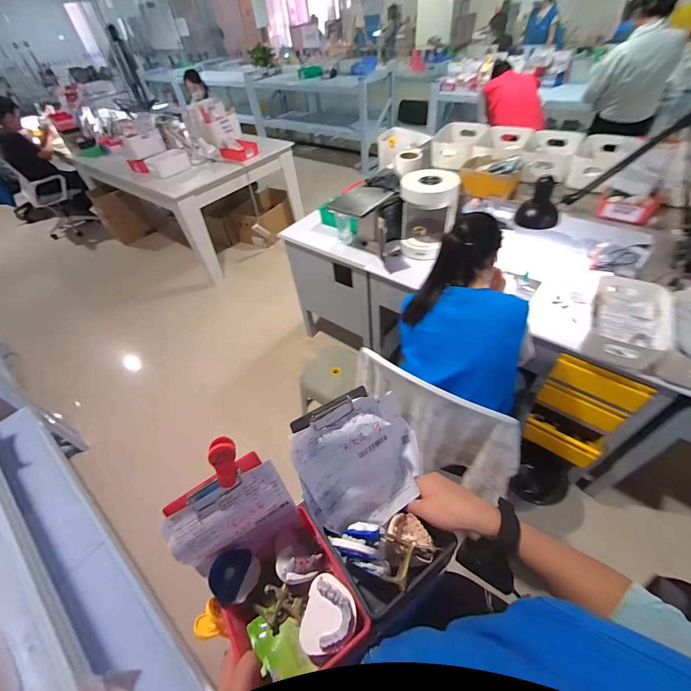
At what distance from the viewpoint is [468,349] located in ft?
3.49

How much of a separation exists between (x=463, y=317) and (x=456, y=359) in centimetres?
14.2

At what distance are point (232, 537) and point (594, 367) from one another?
4.230 feet

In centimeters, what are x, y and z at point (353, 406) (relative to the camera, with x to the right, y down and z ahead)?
(1.2, 8.8, 46.9)

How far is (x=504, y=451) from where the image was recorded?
0.86m

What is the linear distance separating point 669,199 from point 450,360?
0.96 meters

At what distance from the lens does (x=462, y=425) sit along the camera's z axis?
0.91 m

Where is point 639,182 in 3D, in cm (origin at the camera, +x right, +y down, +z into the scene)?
(104.6, -58.1, 116.0)

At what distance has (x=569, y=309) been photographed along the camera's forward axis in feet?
4.12

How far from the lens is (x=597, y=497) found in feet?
5.31

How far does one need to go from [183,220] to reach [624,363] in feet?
9.26

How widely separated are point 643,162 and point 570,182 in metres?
0.23

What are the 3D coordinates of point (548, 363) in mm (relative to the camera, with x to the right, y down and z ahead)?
(803, 70, 1290)

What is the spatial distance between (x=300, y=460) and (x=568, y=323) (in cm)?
123.1

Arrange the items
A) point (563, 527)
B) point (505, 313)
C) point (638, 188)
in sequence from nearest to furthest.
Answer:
point (505, 313) → point (638, 188) → point (563, 527)

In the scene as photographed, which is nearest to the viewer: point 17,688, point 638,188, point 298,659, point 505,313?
point 298,659

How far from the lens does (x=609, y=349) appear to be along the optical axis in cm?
108.4

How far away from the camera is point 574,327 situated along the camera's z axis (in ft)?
3.96

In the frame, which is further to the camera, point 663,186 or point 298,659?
point 663,186

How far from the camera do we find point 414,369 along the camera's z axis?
1180 mm

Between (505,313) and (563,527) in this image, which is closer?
(505,313)

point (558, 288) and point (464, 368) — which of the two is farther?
point (558, 288)

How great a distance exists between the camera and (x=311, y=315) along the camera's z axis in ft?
7.83
